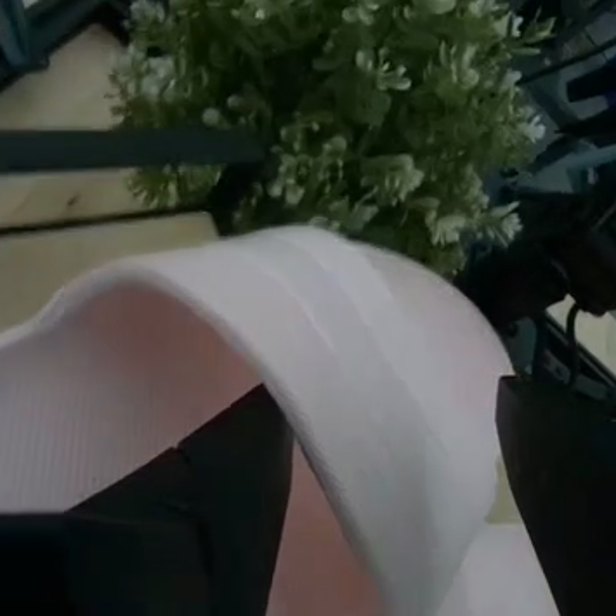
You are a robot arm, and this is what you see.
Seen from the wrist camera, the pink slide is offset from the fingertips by 7.8 centimetres to the left.
